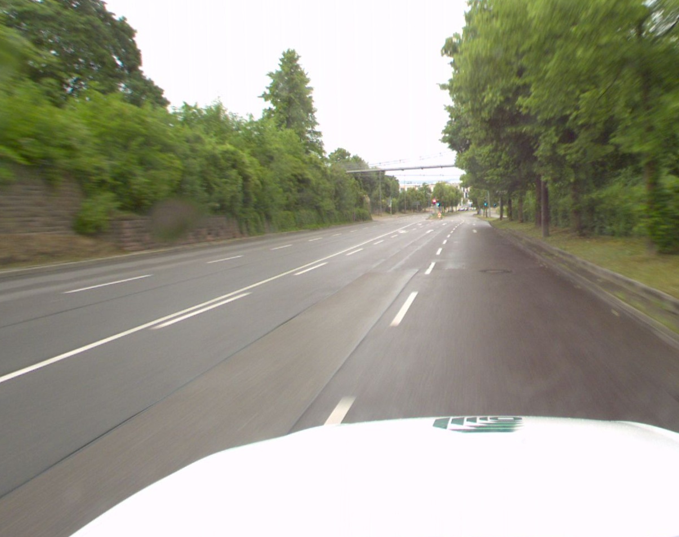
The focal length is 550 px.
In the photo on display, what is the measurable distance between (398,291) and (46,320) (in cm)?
544

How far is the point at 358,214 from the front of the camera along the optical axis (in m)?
68.8

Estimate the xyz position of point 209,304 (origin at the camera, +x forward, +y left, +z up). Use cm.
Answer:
(1013, 203, -56)

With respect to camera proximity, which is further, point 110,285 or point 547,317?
point 110,285

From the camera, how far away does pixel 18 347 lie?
7446 millimetres

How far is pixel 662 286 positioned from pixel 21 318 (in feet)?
31.0

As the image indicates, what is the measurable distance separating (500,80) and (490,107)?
20.1 feet

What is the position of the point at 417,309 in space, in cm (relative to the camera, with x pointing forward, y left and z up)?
(854, -127, -64)

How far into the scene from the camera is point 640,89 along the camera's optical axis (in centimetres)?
962

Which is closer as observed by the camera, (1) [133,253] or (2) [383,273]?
(2) [383,273]

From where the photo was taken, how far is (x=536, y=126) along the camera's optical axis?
16.2 meters

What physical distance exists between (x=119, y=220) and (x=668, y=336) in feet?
63.7

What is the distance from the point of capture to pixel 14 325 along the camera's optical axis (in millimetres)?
8887

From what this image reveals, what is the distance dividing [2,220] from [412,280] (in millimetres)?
12200

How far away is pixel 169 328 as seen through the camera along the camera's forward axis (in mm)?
8147

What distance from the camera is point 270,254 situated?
67.7ft

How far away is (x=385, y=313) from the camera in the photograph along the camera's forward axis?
852cm

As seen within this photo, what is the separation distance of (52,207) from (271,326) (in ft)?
46.5

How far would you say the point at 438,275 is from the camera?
12701 millimetres

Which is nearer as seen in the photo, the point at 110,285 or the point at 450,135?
the point at 110,285

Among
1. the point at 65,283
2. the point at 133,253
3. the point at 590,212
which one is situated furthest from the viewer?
the point at 133,253

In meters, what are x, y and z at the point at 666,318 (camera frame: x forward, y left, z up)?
(5.92, -3.91, -0.64)

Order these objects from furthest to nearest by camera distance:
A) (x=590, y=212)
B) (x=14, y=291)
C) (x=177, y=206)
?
(x=177, y=206) → (x=590, y=212) → (x=14, y=291)
